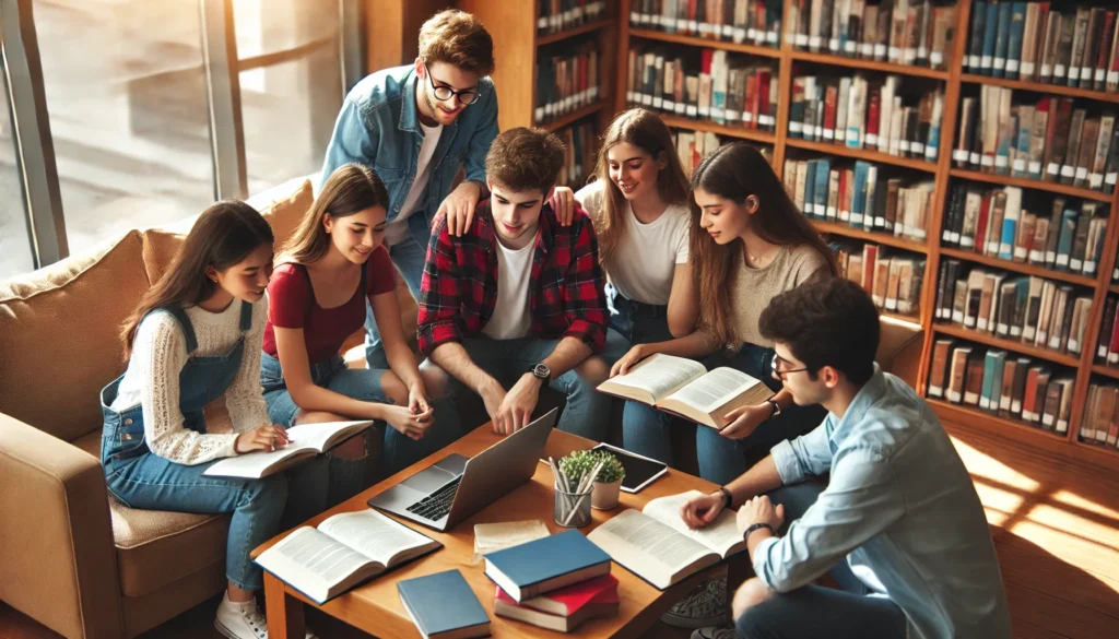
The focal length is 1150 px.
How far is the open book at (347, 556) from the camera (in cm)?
233.2
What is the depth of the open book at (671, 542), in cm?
239.3
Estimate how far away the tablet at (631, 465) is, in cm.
271.7
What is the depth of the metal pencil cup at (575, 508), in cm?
246.5
